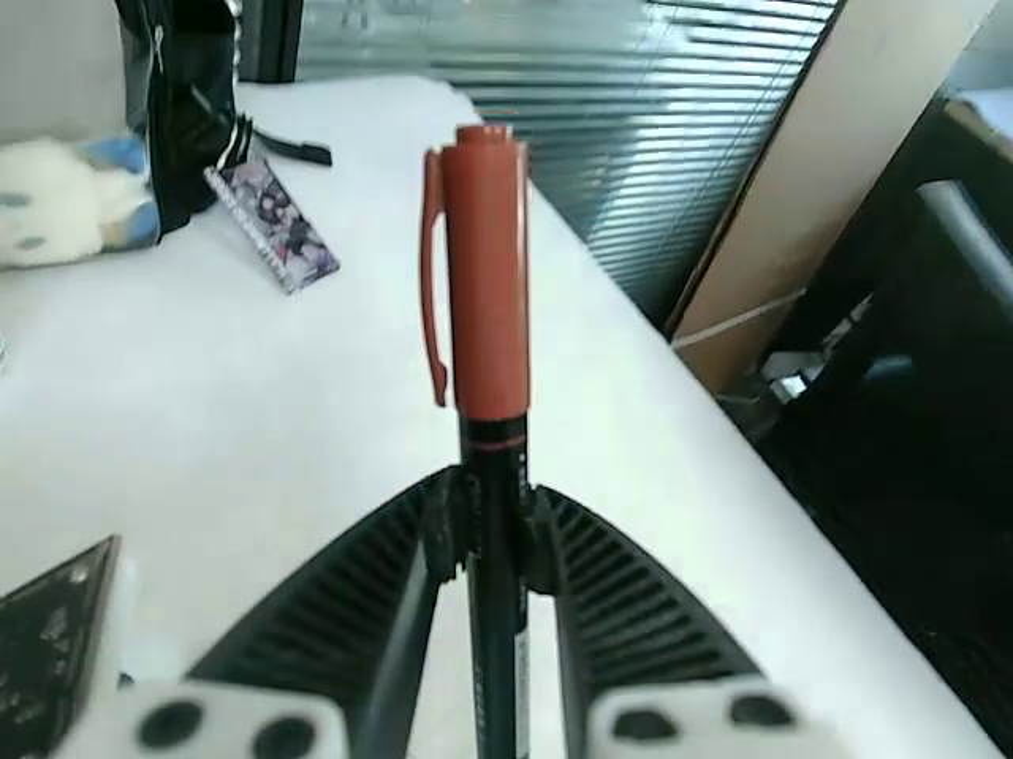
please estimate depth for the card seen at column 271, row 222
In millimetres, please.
530 mm
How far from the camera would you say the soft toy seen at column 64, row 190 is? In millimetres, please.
425 mm
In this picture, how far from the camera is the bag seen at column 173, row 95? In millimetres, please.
449 mm
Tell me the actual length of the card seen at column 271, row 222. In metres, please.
0.100 m
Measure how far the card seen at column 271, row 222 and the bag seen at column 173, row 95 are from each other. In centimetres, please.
10.7 cm
